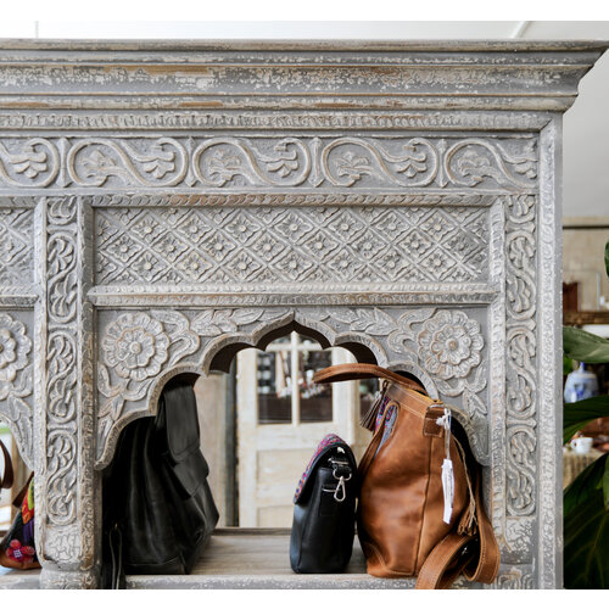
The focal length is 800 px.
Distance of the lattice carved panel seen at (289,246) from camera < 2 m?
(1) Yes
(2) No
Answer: 1
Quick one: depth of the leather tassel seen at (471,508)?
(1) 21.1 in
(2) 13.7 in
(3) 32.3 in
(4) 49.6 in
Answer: 4
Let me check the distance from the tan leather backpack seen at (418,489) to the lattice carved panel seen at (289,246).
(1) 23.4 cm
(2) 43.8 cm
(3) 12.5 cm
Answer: 2
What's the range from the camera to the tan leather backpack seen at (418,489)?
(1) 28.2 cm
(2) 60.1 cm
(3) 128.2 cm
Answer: 3
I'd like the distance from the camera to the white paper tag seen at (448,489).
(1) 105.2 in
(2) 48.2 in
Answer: 2
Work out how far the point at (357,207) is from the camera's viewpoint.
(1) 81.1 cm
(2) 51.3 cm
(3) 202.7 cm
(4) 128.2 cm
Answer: 4
